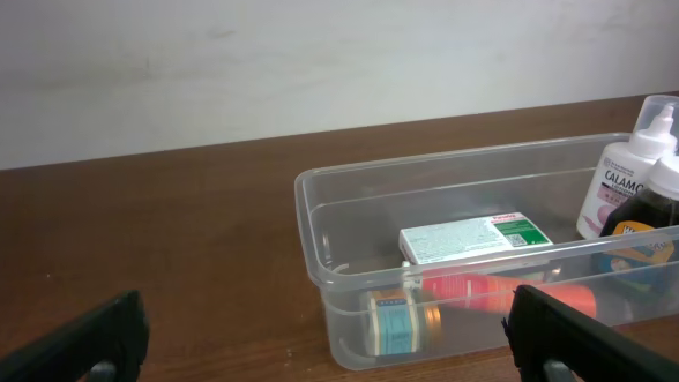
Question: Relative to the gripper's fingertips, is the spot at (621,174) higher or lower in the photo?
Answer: In the photo, the spot at (621,174) appears higher than the gripper's fingertips.

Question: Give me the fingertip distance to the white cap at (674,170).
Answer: 0.288 m in a straight line.

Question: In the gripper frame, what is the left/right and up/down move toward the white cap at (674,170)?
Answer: It's 0.236 m to the right and 0.037 m down.

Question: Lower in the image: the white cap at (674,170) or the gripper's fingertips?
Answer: In the image, the gripper's fingertips appear lower than the white cap at (674,170).

